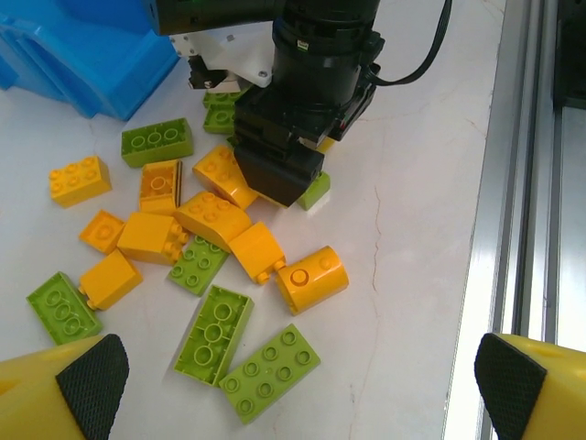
What camera-frame translation would place the yellow brick located at (82, 181) exactly where the smooth-sided orange block located at (308, 281) is (left/right, up/down, forward/back)? 20.5 cm to the right, 7.9 cm down, 7.6 cm back
Quick check: is the smooth-sided orange block located at (308, 281) too wide for fingers that open to 1 cm? Reply YES or NO. YES
I need to know whether the orange-yellow brick located at (208, 215) is narrow enough for fingers that open to 7.3 cm. Is it? Reply YES or NO. YES
Does the yellow brick located at (82, 181) have a width below 7.3 cm? Reply YES or NO. YES
Toward which side of the frame must the orange-yellow brick located at (208, 215) be moved to get to the smooth-sided orange block located at (308, 281)? Say left or right. Right
